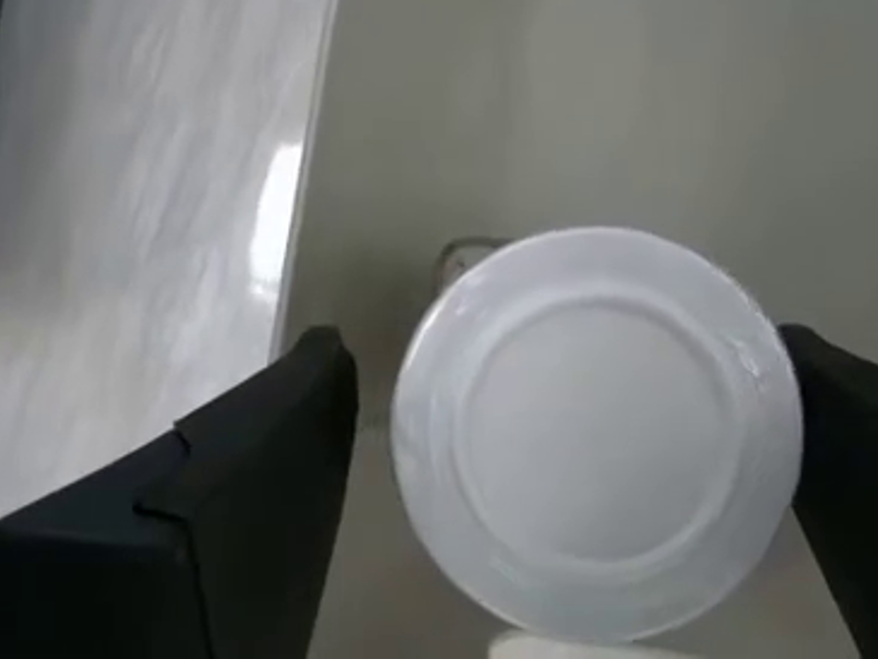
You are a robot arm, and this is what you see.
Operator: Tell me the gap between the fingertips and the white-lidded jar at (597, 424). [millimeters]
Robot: It measures 31mm.
